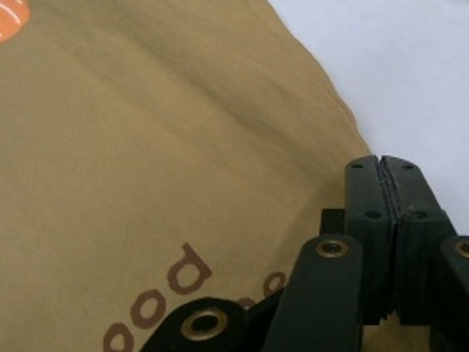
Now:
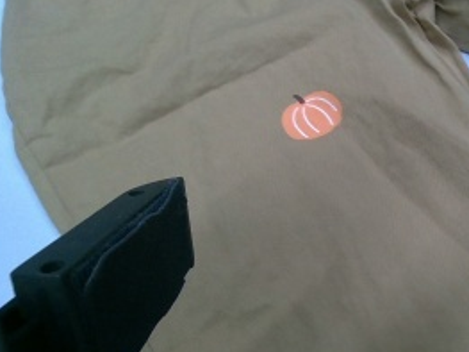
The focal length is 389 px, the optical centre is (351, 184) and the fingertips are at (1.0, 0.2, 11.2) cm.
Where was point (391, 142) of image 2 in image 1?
[93, 31]
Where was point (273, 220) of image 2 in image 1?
out of view
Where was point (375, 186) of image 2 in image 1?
[75, 91]
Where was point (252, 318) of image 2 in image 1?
out of view
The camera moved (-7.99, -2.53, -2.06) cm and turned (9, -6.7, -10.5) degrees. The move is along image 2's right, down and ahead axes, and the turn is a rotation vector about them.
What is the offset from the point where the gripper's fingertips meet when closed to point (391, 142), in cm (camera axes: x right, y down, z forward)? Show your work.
Match in image 1: (93, 31)
Lens distortion: small
Without the rotation = (93, 31) rotated by (-9, 6.7, 10.5) degrees = (188, 70)
Parallax in x = 188 - 391 = -203 px
Pixels from centre = 188 - 351 = -163 px
Depth = (focal length * move right - pixels from centre * move ahead) / parallax = (389 * (-7.99) - (-163) * (-2.06)) / (-203) = (-3108.11 - 335.78) / (-203) = -3443.89 / (-203) = 17.0 cm
Right of the camera = (x - centre x) * depth / focal length = (391 - 351) * 17.0 / 389 = 1.7 cm
Down from the camera = (y - centre y) * depth / focal length = (142 - 184) * 17.0 / 389 = -1.8 cm
Offset = (right, down, depth) - fingertips = (1.7, -1.8, 17.0) - (1.0, 0.2, 11.2) = (0.7, -2.0, 5.8) cm
If I closed now, would that point be between the fingertips? no
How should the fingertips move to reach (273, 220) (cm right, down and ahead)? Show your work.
Match in image 1: out of view, so can't triangulate
Depth ≈ 14.9 cm
Right of the camera = (x - centre x) * depth / focal length = (273 - 351) * 14.9 / 389 = -3.0 cm
Down from the camera = (y - centre y) * depth / focal length = (220 - 184) * 14.9 / 389 = 1.4 cm
Offset = (right, down, depth) - fingertips = (-3.0, 1.4, 14.9) - (1.0, 0.2, 11.2) = (-4.0, 1.2, 3.7) cm
If I closed now, would that point be between the fingertips? no
